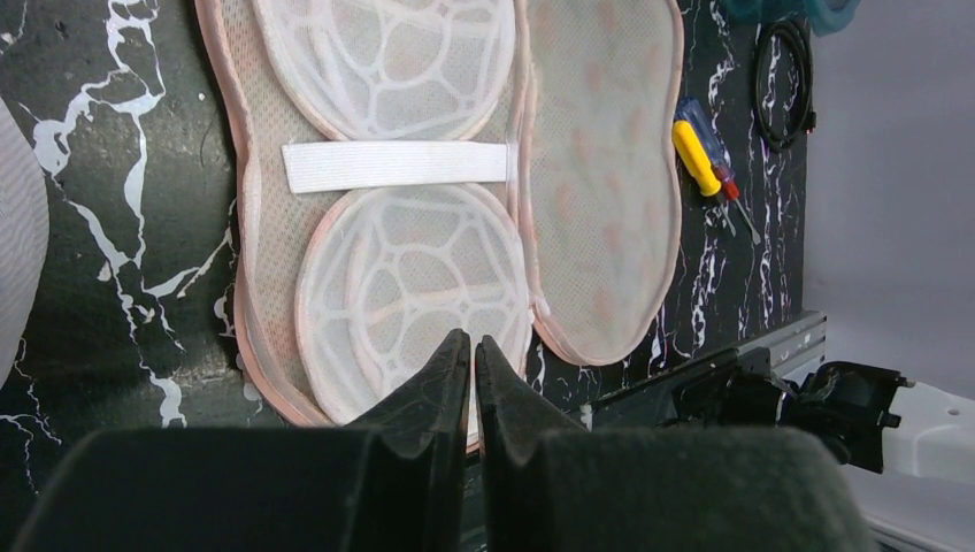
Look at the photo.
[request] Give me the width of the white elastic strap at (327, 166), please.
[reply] Approximately 2.2 cm
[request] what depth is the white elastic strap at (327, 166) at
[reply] Approximately 23.2 cm
